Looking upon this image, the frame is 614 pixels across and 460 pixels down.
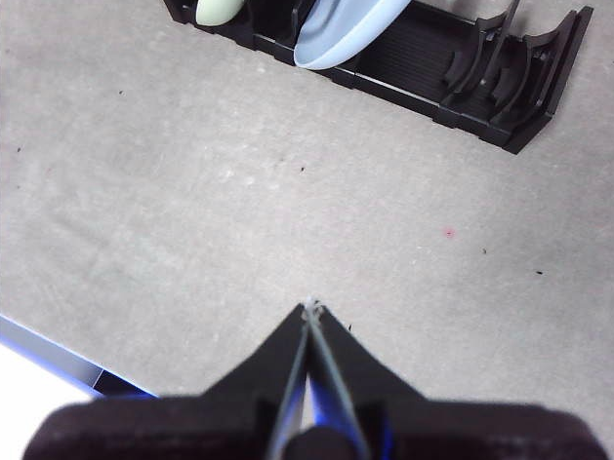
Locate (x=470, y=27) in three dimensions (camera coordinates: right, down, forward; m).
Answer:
(0.171, -0.211, 0.457)

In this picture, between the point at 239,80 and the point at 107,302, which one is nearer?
the point at 107,302

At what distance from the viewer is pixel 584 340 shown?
39.9cm

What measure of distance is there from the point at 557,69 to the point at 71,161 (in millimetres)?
477

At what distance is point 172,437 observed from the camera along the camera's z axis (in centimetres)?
5.3

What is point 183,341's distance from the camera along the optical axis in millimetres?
418

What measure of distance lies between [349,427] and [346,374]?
0.040ft

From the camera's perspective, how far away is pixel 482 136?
44.4 centimetres

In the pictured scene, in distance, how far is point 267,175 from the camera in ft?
1.481

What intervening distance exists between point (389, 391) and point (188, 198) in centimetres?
39.6

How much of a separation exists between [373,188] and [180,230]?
198 millimetres

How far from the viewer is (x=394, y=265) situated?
1.391 ft

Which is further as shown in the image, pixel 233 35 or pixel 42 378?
pixel 233 35

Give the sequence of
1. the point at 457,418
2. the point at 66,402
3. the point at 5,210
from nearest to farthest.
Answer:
1. the point at 457,418
2. the point at 66,402
3. the point at 5,210

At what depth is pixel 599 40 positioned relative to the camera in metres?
0.467

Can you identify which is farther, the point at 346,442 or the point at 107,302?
the point at 107,302

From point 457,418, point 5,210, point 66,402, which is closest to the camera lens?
point 457,418

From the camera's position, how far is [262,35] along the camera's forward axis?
461 millimetres

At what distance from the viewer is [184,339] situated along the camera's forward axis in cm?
41.9

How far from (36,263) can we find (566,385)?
1.681 ft

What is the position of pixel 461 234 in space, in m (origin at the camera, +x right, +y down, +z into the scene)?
(0.150, 0.004, 0.427)

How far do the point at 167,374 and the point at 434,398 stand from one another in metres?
0.245

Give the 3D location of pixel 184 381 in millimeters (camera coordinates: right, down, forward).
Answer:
(-113, 140, 410)
